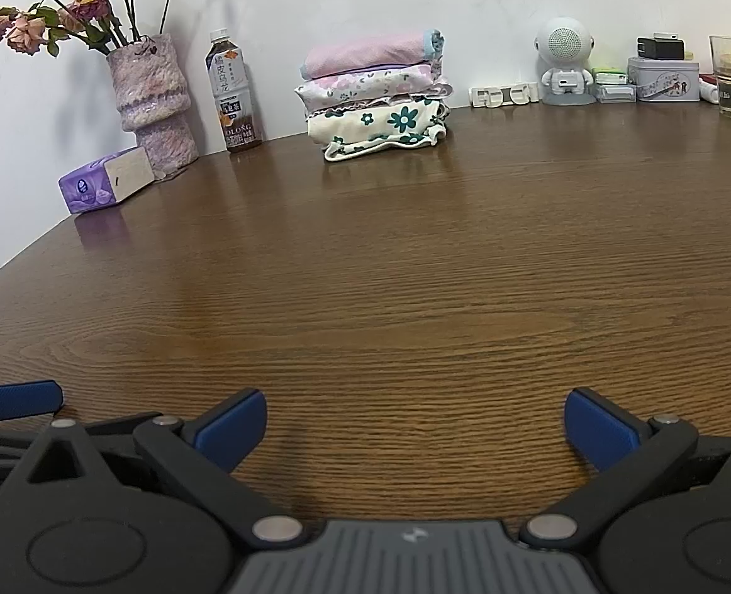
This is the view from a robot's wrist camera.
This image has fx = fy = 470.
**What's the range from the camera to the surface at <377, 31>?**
Approximately 66.6 centimeters.

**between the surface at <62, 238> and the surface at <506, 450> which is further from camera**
The surface at <62, 238>, by depth.

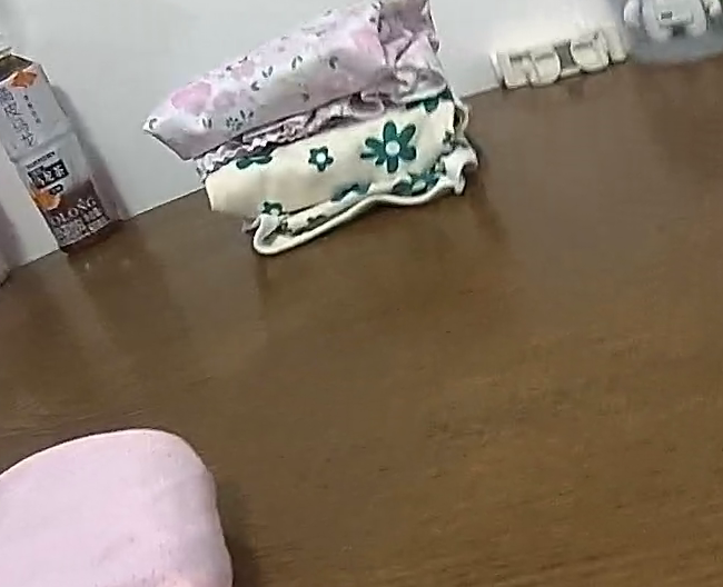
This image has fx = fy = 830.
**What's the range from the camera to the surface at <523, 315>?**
Approximately 33.1 centimeters.

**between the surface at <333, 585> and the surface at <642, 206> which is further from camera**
The surface at <642, 206>, by depth.

